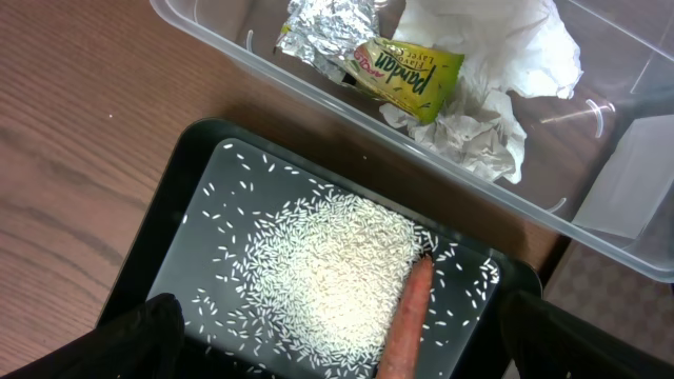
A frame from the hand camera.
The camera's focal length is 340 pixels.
the fingertips are the origin. camera axes are x right, y down, z forward. where is the carrot, in meters?

0.041, 0.089, 0.155

